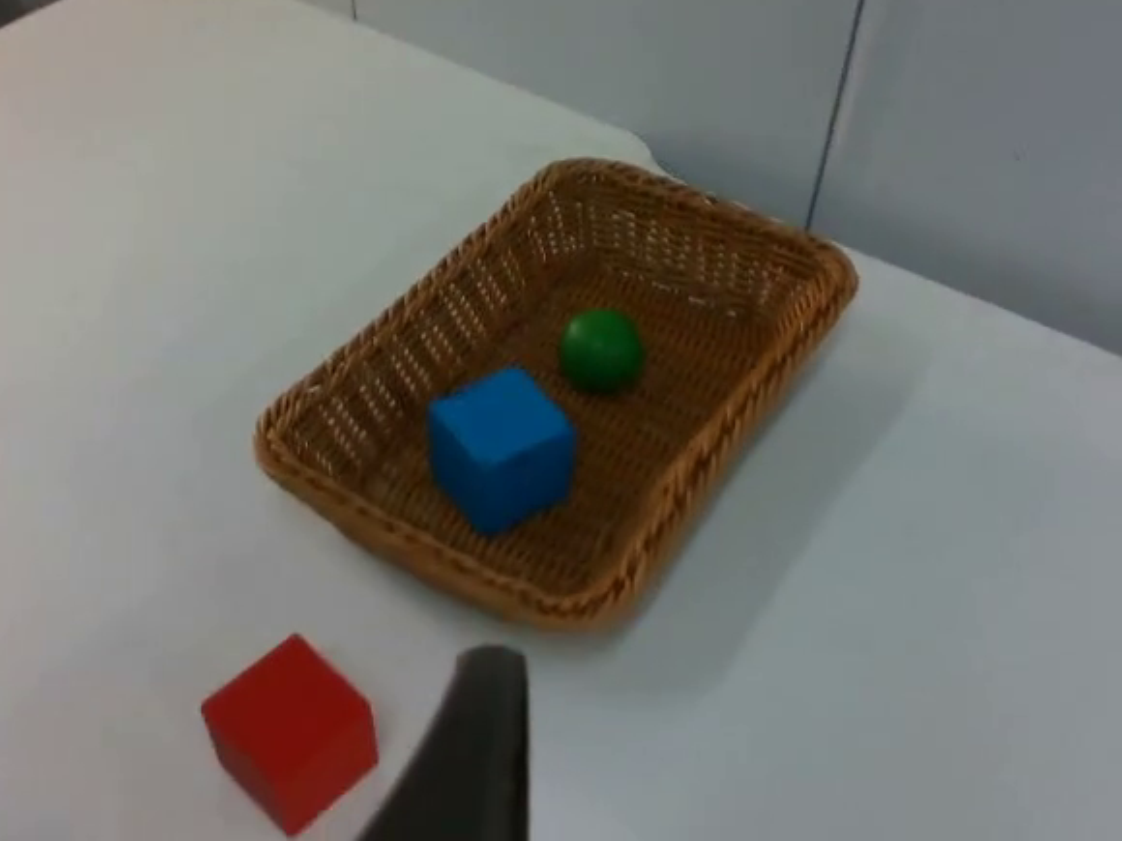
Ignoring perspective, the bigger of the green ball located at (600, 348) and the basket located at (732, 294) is the basket.
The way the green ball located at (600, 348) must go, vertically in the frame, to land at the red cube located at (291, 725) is down.
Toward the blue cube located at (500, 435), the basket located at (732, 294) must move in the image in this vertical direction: down.
